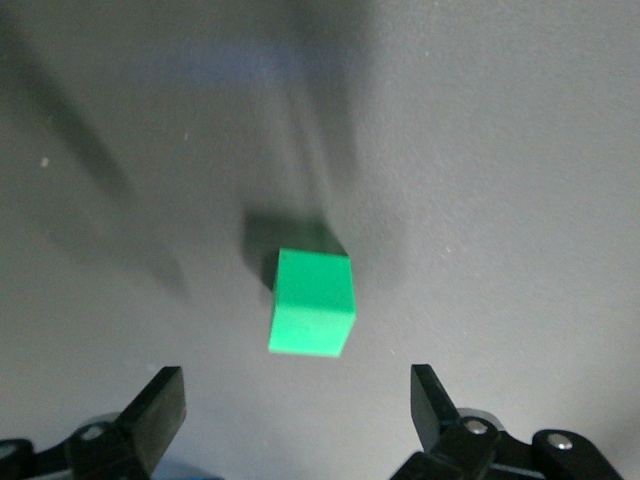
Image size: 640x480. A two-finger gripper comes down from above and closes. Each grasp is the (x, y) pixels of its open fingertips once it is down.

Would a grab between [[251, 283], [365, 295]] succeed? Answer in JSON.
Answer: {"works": true}

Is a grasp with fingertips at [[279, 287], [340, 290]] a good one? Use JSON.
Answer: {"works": false, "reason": "too_narrow"}

